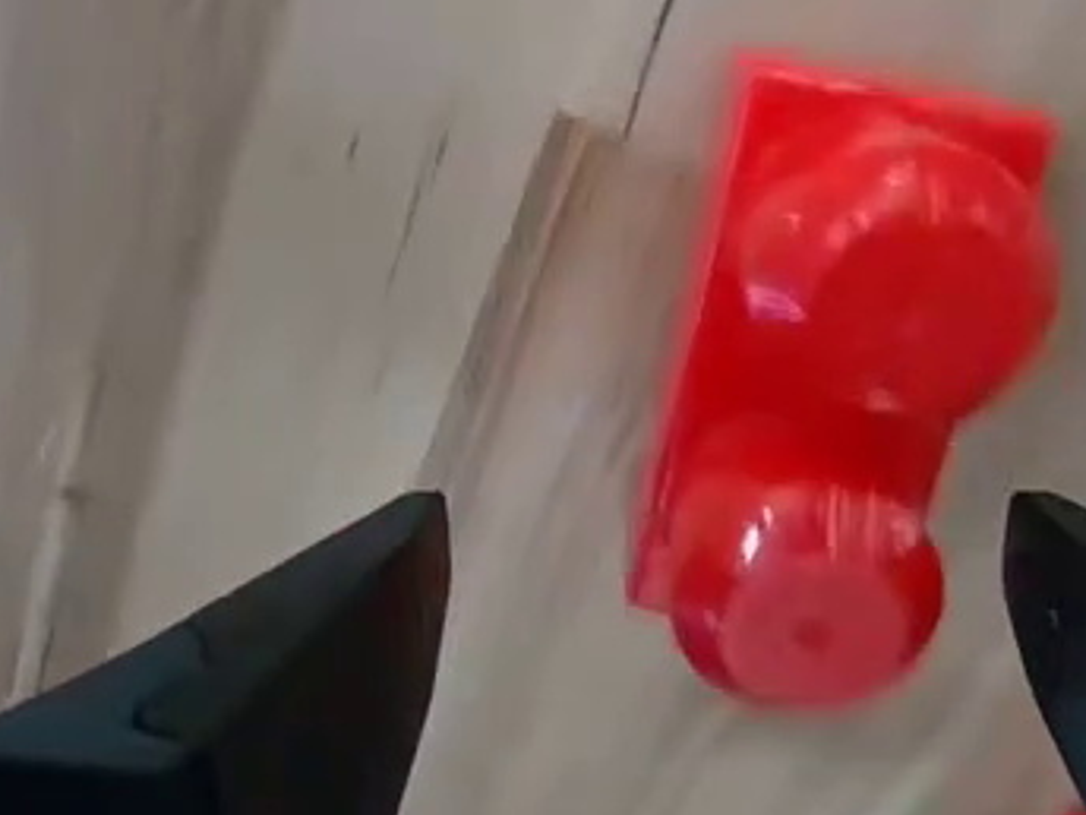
- I'd like to know the width of the red two-stud block. Measure in cm.
- 2.8cm.
- What is the length of the red two-stud block at its widest or tallest, whichever is longer? Measure in cm.
- 6.3cm.
- What distance separates the red two-stud block from the camera? Measure in cm.
- 9.4cm.
